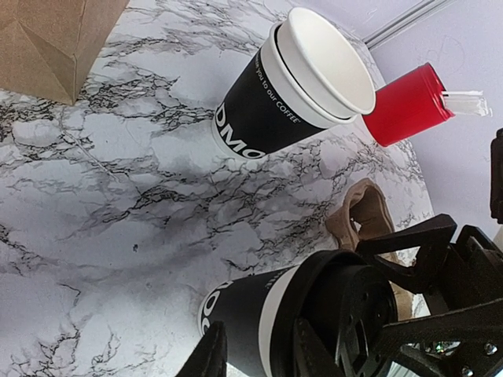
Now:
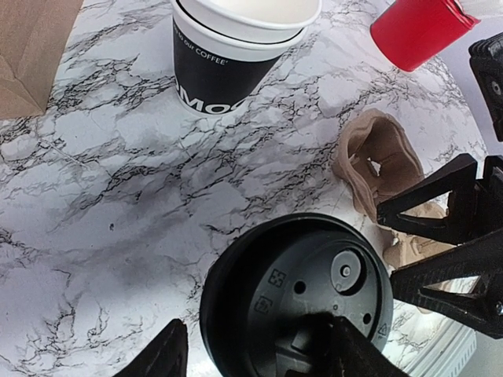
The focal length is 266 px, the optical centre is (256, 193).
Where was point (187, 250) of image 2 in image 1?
[208, 281]
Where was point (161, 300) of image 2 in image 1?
[178, 329]
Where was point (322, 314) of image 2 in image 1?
moved
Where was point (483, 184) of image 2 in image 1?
[456, 248]
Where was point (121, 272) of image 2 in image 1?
[140, 296]
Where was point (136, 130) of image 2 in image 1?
[170, 154]
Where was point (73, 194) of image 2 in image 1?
[96, 203]
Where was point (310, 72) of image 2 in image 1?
hidden
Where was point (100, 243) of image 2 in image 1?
[121, 262]
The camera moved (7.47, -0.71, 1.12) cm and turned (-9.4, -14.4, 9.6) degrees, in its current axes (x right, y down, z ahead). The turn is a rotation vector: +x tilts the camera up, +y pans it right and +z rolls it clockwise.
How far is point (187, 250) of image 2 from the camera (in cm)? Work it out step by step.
Same point in image 1: (208, 281)
Lens distortion: small
With the camera's turn undone = (208, 281) rotated by (9.4, 14.4, -9.6) degrees = (287, 235)
Disparity in x = 287 - 187 = 100 px
Pixels from centre = 287 - 256 = 31 px
Depth = (focal length * move right - pixels from centre * move ahead) / disparity = (266 * 7.47 - 31 * 1.12) / 100 = (1987.02 - 34.72) / 100 = 1952.3 / 100 = 19.5 cm
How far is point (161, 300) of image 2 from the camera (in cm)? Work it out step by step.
Same point in image 1: (178, 329)
Lens distortion: too large to triangulate
Depth: about 18.0 cm
